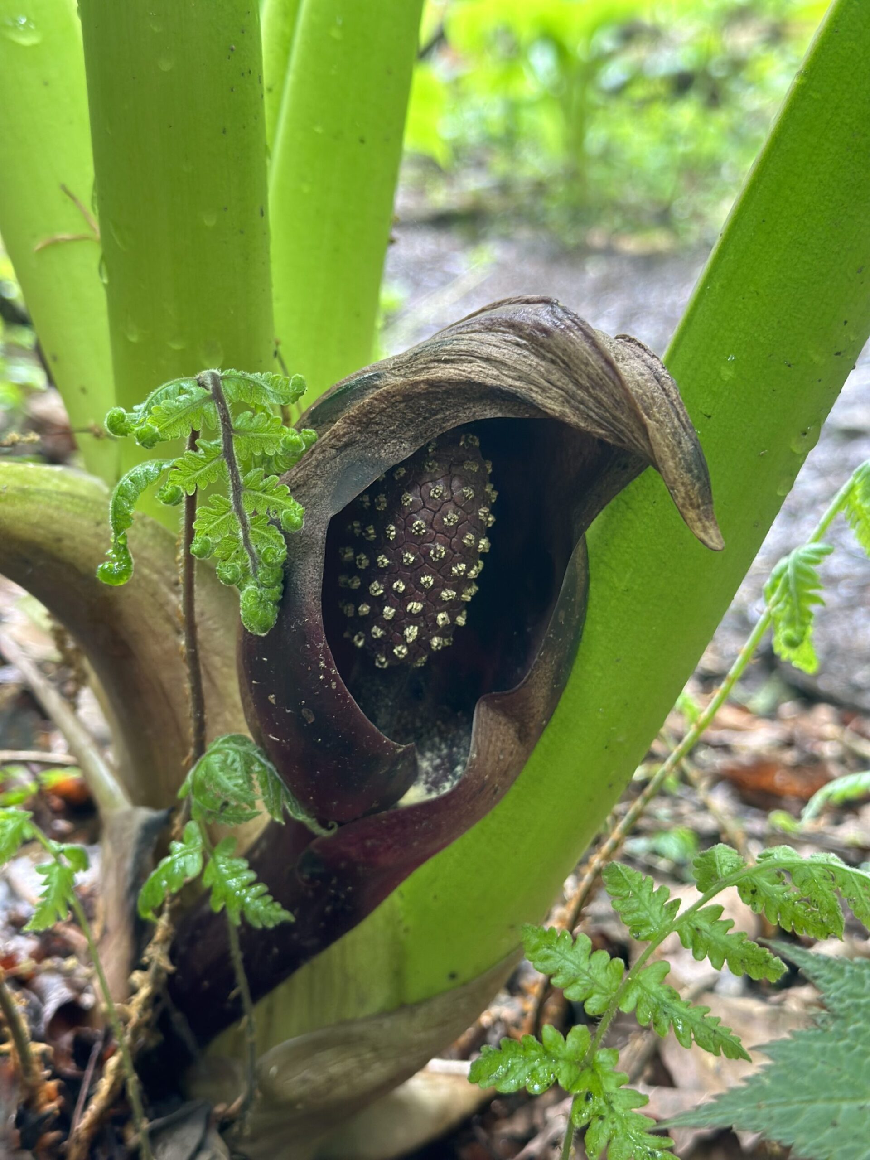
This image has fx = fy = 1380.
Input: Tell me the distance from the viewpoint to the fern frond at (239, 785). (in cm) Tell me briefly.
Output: From the lens, the fern frond at (239, 785) is about 22.3 centimeters away.
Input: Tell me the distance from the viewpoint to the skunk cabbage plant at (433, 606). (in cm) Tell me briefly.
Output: From the lens, the skunk cabbage plant at (433, 606) is about 22.6 centimeters away.
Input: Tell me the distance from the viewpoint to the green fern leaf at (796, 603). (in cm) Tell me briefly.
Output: From the lens, the green fern leaf at (796, 603) is about 26.4 centimeters away.
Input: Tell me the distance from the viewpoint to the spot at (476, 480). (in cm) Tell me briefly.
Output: From the lens, the spot at (476, 480) is about 22.5 centimeters away.
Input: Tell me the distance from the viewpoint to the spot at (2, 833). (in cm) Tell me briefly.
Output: From the lens, the spot at (2, 833) is about 23.1 centimeters away.
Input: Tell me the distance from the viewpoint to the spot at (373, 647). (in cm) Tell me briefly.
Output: From the lens, the spot at (373, 647) is about 23.1 centimeters away.
